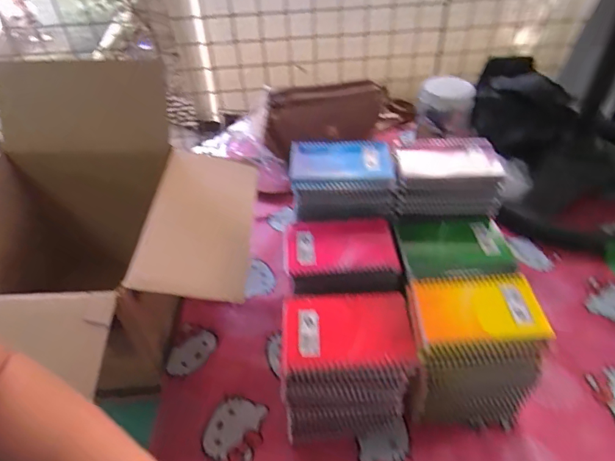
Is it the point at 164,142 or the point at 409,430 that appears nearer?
the point at 409,430

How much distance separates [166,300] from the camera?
640 mm

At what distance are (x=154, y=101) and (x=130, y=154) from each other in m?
0.10

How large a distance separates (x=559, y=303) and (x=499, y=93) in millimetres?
458

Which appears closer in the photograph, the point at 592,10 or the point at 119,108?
the point at 119,108

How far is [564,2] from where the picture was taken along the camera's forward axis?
91.5cm

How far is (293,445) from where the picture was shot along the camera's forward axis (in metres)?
0.54

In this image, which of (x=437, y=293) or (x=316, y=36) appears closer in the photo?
(x=437, y=293)

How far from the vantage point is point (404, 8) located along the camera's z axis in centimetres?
90.3

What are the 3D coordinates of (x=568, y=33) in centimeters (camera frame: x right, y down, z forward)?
(57.7, -43.4, 96.1)

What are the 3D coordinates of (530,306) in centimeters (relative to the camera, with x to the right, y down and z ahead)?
(24.6, 8.4, 48.6)

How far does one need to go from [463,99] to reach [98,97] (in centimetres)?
66.7

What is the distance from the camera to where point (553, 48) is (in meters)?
0.98

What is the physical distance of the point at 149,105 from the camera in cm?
80.3

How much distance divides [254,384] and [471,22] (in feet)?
2.77

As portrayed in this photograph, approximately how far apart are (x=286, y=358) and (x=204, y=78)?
2.442 ft

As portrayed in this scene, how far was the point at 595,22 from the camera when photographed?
89.7 centimetres

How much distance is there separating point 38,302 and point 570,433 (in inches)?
25.25

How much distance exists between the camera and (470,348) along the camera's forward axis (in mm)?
460

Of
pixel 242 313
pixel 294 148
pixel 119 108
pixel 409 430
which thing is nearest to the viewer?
pixel 409 430

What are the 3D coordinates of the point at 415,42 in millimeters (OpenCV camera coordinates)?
(236, -409, 959)

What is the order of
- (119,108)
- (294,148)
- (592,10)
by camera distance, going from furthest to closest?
(592,10) > (119,108) > (294,148)

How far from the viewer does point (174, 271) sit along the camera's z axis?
0.56 meters
